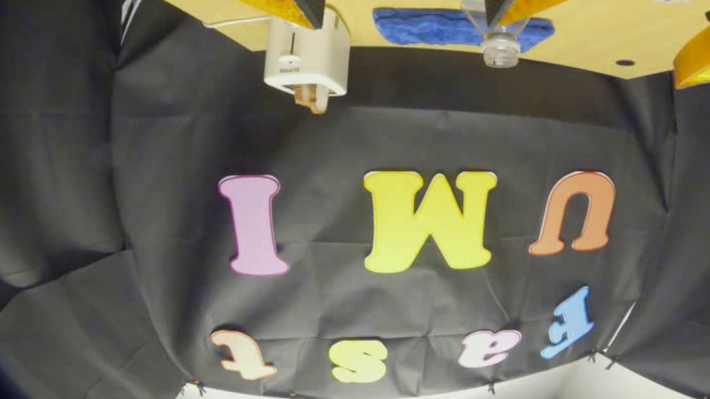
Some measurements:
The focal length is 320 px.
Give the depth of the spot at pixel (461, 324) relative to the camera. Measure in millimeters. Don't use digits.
one thousand two millimetres
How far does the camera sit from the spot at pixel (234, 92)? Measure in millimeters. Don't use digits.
seven hundred sixteen millimetres
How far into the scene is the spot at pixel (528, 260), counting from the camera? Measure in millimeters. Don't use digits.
nine hundred twenty-six millimetres
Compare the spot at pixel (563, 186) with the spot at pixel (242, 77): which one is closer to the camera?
the spot at pixel (242, 77)
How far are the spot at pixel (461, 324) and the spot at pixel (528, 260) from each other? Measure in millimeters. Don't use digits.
three hundred forty-eight millimetres
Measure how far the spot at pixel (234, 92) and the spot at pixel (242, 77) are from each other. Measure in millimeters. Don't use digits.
forty-seven millimetres
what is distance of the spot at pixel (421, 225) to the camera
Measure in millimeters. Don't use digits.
eight hundred fifty-one millimetres
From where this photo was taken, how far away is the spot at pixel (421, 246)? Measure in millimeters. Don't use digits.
eight hundred seventy-four millimetres
